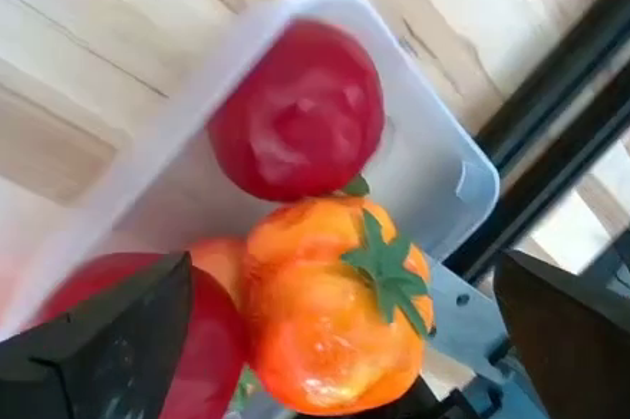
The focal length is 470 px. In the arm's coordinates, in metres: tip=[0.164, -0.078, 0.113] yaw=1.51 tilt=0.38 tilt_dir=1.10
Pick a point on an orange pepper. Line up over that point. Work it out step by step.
Orange pepper: at (332, 312)
Spot straight below the gripper: (275, 172)
Error right in the image ≈ 0.005 m
Error up in the image ≈ -0.031 m
Image right, in the arm's axes = (cos(yaw), sin(yaw)) = (cos(1.51), sin(1.51)) = (0.061, 0.998)
Image up, in the arm's axes = (-sin(yaw), cos(yaw)) = (-0.998, 0.061)
Move = error right * image right + error up * image up = 0.005 * (0.061, 0.998) + (-0.031) * (-0.998, 0.061) = (0.031, 0.003) m
New position = tip + move = (0.164, -0.078) + (0.031, 0.003) = (0.195, -0.075) m
Length of the move = sqrt(0.031^2 + 0.003^2) = 0.031 m
Lined up already (within 0.02 m)? 0.031 >= 0.02, so no
